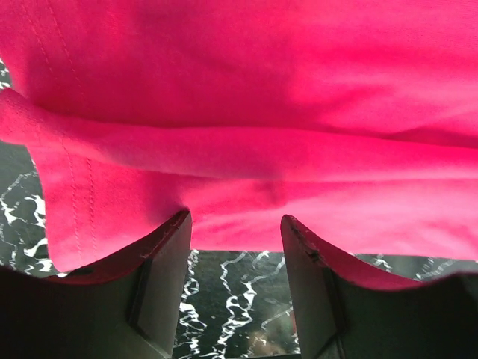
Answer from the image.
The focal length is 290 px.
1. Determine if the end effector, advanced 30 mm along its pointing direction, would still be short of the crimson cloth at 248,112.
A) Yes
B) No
B
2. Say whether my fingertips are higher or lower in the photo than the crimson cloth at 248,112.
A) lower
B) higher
A
